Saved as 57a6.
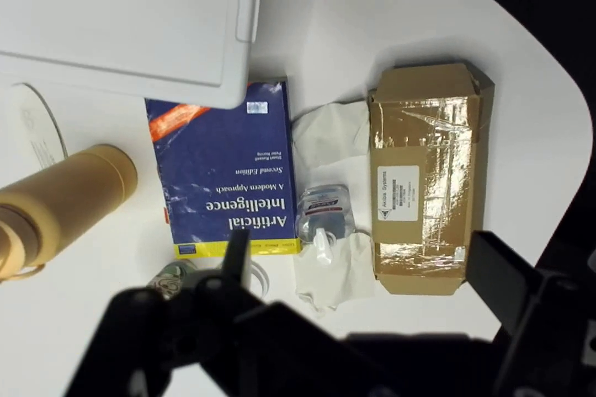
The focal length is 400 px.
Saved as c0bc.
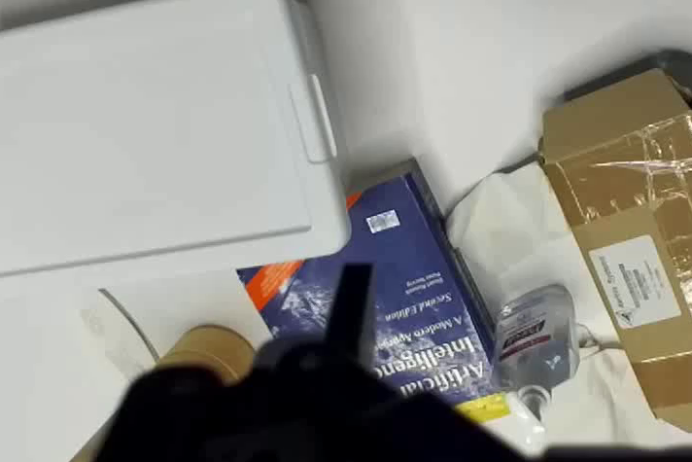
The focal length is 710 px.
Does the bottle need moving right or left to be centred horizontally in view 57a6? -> Right
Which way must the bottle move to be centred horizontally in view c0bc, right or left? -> Left
